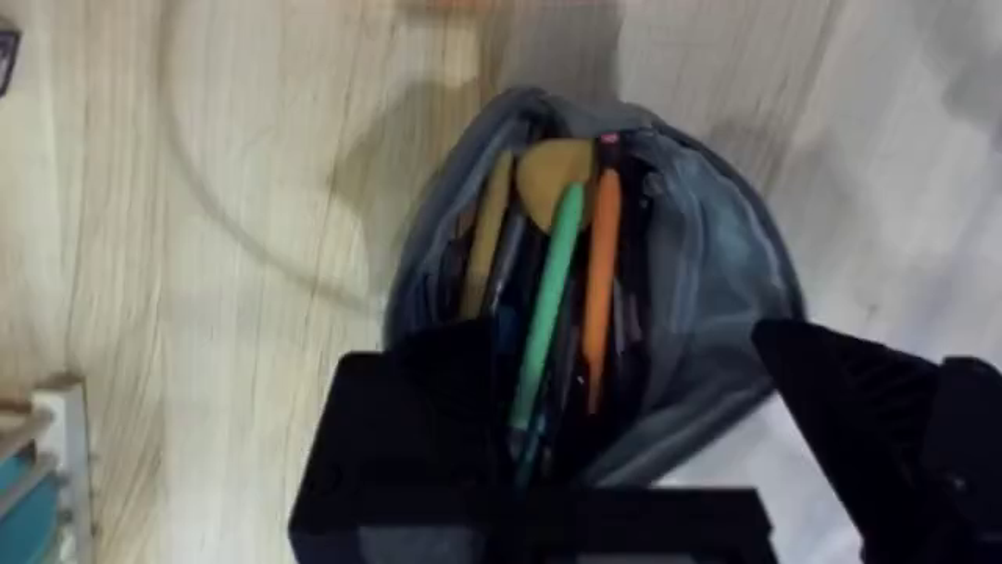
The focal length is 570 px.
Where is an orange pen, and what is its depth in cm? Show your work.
Position in the image: (603, 282)
Endpoints: (591, 413), (609, 167)
Size in pixels = sqrt((609 - 591)**2 + (413 - 167)**2) = 247 px
Real size ~ 10.7 cm
Distance from the camera = focal length * real size / size in pixels = 570 * 10.7 / 247 = 24.7 cm
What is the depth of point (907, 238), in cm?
28.0
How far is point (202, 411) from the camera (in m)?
0.296
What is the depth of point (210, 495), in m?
0.315
